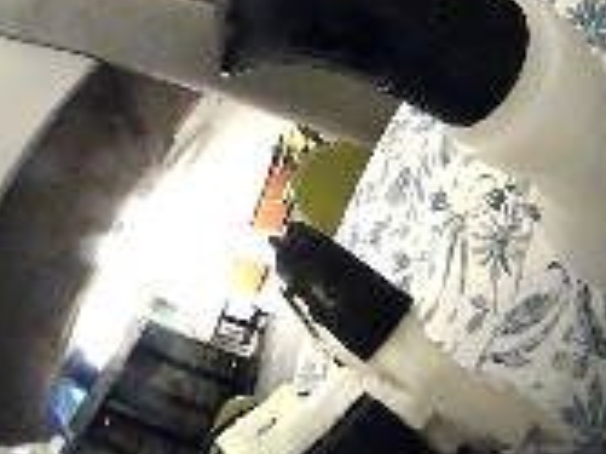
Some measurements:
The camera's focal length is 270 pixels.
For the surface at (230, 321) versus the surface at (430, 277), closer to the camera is the surface at (430, 277).
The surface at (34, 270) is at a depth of 1.61 meters.
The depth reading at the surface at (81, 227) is 2.05 meters.
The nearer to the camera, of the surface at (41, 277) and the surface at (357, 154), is the surface at (357, 154).
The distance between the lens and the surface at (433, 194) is 0.41 meters.
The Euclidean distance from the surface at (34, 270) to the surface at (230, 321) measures 3.27 meters.
